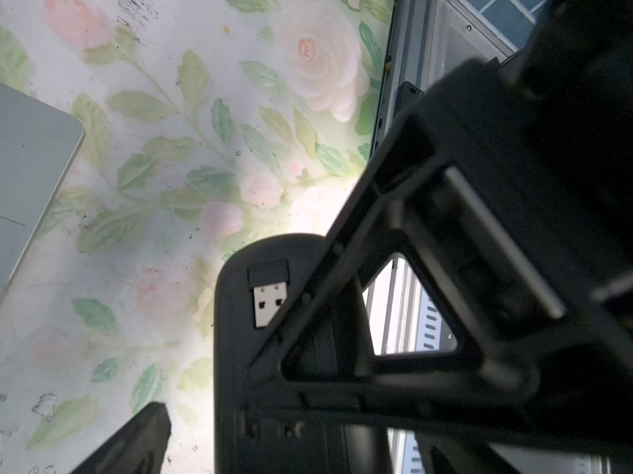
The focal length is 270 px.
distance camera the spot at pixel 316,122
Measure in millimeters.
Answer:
308 mm
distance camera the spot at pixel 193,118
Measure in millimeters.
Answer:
241 mm
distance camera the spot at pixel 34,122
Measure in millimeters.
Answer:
178 mm
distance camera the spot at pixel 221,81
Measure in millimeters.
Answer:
260 mm
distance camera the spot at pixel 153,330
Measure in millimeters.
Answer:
200 mm
